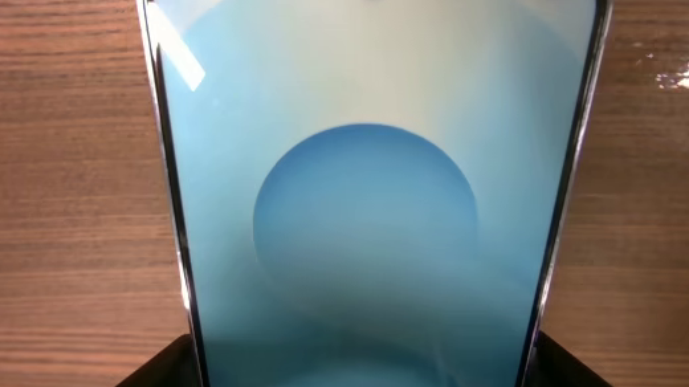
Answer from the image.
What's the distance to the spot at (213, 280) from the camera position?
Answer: 3.4 inches.
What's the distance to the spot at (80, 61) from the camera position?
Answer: 6.0 inches.
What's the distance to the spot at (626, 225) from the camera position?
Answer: 6.5 inches.
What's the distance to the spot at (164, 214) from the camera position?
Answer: 6.9 inches.
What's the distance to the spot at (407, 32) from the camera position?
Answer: 2.8 inches.
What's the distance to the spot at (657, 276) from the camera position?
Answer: 6.8 inches.
